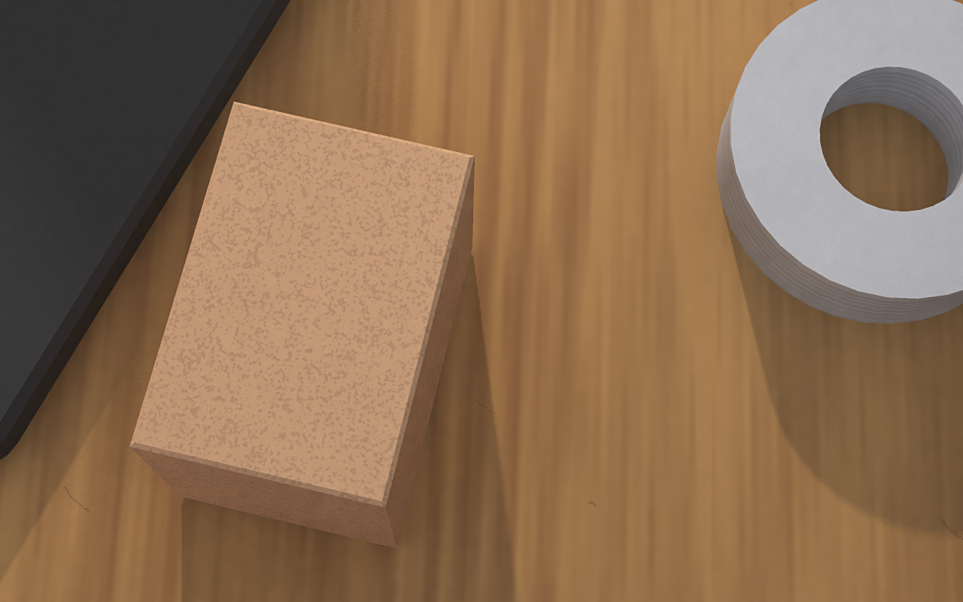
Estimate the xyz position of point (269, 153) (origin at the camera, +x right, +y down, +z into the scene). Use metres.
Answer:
(-0.038, -0.027, 0.292)

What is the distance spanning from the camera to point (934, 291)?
1.062 feet

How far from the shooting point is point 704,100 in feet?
1.17

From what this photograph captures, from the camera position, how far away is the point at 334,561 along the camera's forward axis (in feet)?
1.07

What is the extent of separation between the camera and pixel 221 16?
0.35 m

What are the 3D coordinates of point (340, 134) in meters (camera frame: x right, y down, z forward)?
(-0.026, -0.030, 0.293)

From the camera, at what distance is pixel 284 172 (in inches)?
11.45

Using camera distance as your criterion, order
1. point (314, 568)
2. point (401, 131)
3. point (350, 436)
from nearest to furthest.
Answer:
point (350, 436)
point (314, 568)
point (401, 131)

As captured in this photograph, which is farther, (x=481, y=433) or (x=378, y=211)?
(x=481, y=433)

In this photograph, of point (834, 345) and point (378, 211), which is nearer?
point (378, 211)

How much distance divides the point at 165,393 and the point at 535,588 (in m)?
0.09

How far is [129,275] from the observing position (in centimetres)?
34.2

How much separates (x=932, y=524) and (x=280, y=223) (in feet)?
0.48

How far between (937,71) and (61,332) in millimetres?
188

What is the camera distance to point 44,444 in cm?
33.2

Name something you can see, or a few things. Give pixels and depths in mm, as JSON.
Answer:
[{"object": "box", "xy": [311, 324], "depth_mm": 283}]

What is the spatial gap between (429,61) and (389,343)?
96 millimetres

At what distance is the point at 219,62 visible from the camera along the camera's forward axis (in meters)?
0.34
